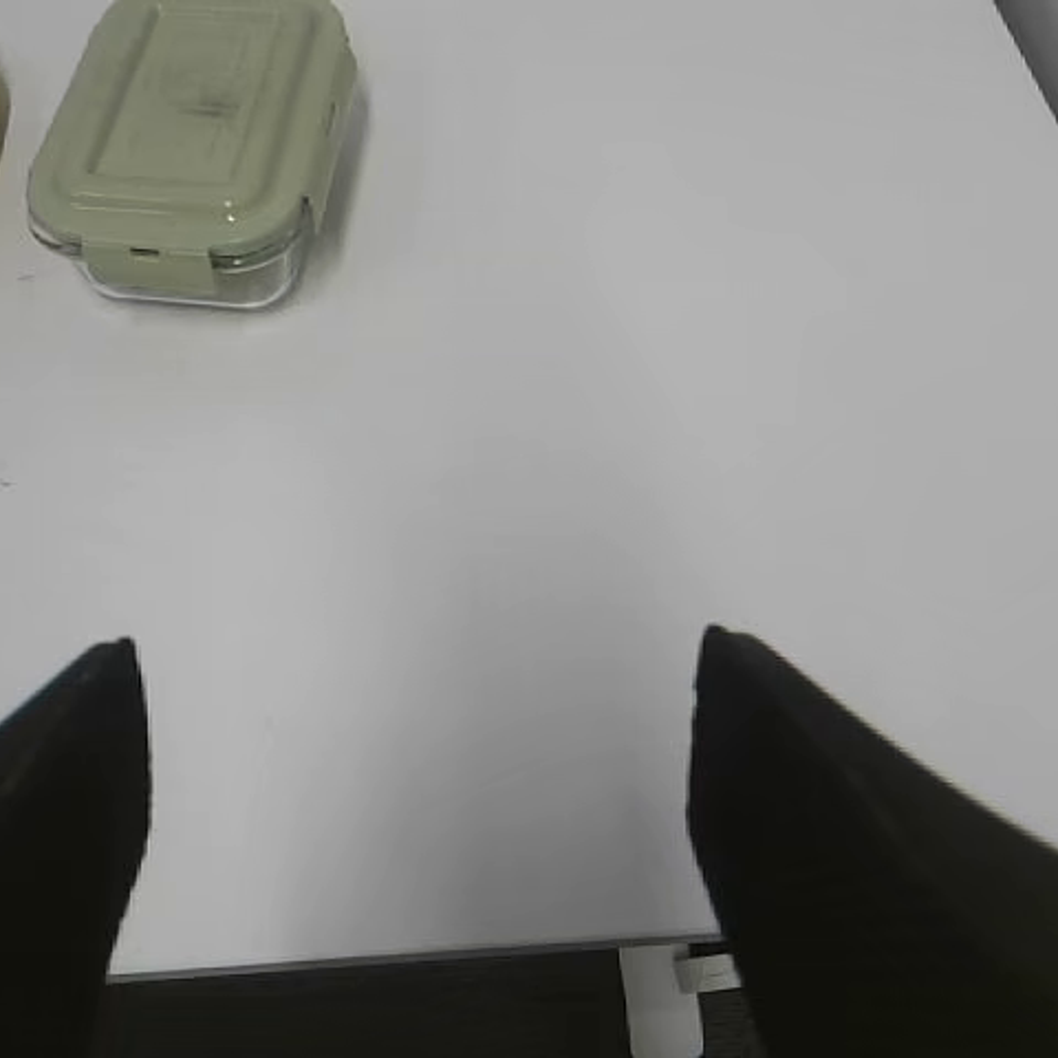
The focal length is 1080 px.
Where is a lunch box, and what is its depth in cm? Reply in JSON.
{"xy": [195, 144], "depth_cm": 39.1}
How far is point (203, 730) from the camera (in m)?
0.34
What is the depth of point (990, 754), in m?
0.33
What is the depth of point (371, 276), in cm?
43.3
